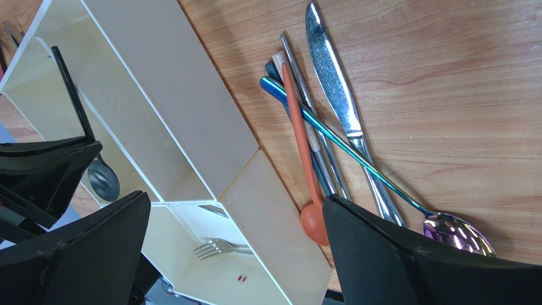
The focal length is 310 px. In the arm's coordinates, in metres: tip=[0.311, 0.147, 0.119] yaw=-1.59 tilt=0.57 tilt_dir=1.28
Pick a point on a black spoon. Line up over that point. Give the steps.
Black spoon: pixel (104, 181)
Where the gripper would land: (311, 100)
Error right in the picture ≈ -0.195 m
Error up in the picture ≈ -0.129 m
Picture right, in the arm's axes = (cos(yaw), sin(yaw)) = (cos(-1.59), sin(-1.59)) = (-0.019, -1.000)
Picture up, in the arm's axes = (-sin(yaw), cos(yaw)) = (1.000, -0.019)
Move = error right · picture right + error up · picture up = -0.195 · (-0.019, -1.000) + (-0.129) · (1.000, -0.019) = (-0.125, 0.197) m
Goal = tip + move = (0.311, 0.147) + (-0.125, 0.197) = (0.186, 0.344) m
Length of the move = √((-0.125)² + 0.197²) = 0.233 m
Already lined up (within 0.02 m)? 0.233 ≥ 0.02, so no
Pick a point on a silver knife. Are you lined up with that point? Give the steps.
Silver knife: pixel (326, 63)
Where the gripper would land: (311, 100)
Error right in the picture ≈ 0.005 m
Error up in the picture ≈ 0.028 m
Picture right, in the arm's axes = (cos(yaw), sin(yaw)) = (cos(-1.59), sin(-1.59)) = (-0.019, -1.000)
Picture up, in the arm's axes = (-sin(yaw), cos(yaw)) = (1.000, -0.019)
Move = error right · picture right + error up · picture up = 0.005 · (-0.019, -1.000) + 0.028 · (1.000, -0.019) = (0.028, -0.006) m
Goal = tip + move = (0.311, 0.147) + (0.028, -0.006) = (0.339, 0.141) m
Length of the move = √(0.028² + (-0.006)²) = 0.029 m
Lined up (within 0.02 m)? 0.029 ≥ 0.02, so no
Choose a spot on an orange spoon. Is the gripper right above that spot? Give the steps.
Orange spoon: pixel (312, 214)
Where the gripper would land: (311, 100)
Error right in the picture ≈ 0.020 m
Error up in the picture ≈ -0.110 m
Picture right, in the arm's axes = (cos(yaw), sin(yaw)) = (cos(-1.59), sin(-1.59)) = (-0.019, -1.000)
Picture up, in the arm's axes = (-sin(yaw), cos(yaw)) = (1.000, -0.019)
Move = error right · picture right + error up · picture up = 0.020 · (-0.019, -1.000) + (-0.110) · (1.000, -0.019) = (-0.110, -0.018) m
Goal = tip + move = (0.311, 0.147) + (-0.110, -0.018) = (0.201, 0.129) m
Length of the move = √((-0.110)² + (-0.018)²) = 0.111 m
Lined up (within 0.02 m)? 0.111 ≥ 0.02, so no
